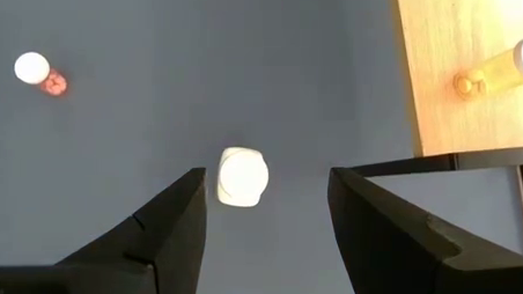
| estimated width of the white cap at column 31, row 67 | 2.8 centimetres. |
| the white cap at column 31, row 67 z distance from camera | 31.9 centimetres. |
